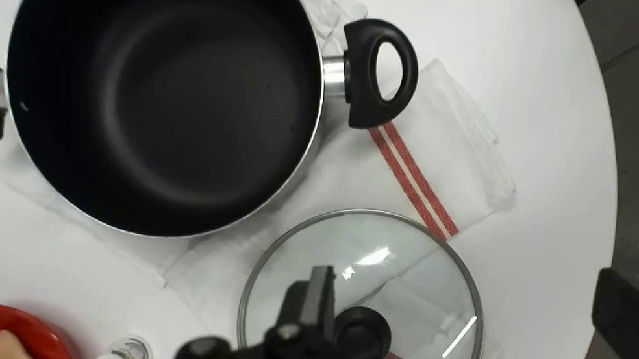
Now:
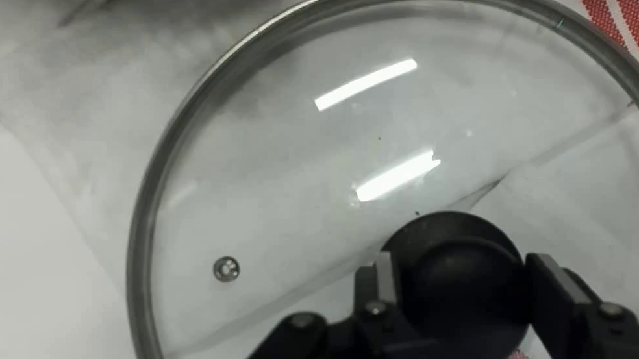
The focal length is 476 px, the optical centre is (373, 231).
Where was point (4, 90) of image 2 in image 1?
[169, 275]
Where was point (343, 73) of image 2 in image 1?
[307, 248]
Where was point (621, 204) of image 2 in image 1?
[443, 288]
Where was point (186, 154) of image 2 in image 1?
[245, 293]
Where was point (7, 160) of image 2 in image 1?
[173, 302]
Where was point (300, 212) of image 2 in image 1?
hidden
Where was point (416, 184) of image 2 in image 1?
[346, 291]
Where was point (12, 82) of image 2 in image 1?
[172, 271]
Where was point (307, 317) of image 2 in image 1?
on the gripper
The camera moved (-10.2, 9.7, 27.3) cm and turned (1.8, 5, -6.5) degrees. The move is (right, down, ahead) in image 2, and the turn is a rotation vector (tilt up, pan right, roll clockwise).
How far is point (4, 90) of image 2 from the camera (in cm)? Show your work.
In image 1: (169, 275)
Lens distortion: small
Corrected for the turn = (169, 275) rotated by (-1.8, -5, 6.5) degrees = (112, 265)
Disparity in y = 265 - 90 = 175 px
Pixels from centre = 265 - 231 = 34 px
Depth = (focal length × move down - pixels from centre × move ahead) / disparity = (476 × 9.7 - 34 × 27.3) / 175 = (4617.2 - 928.2) / 175 = 3689 / 175 = 21.1 cm
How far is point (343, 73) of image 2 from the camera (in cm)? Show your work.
In image 1: (307, 248)
Lens distortion: small
Corrected for the turn = (307, 248) rotated by (-1.8, -5, 6.5) degrees = (262, 253)
Disparity in y = 253 - 73 = 180 px
Pixels from centre = 253 - 231 = 22 px
Depth = (focal length × move down - pixels from centre × move ahead) / disparity = (476 × 9.7 - 22 × 27.3) / 180 = (4617.2 - 600.6) / 180 = 4016.6 / 180 = 22.3 cm
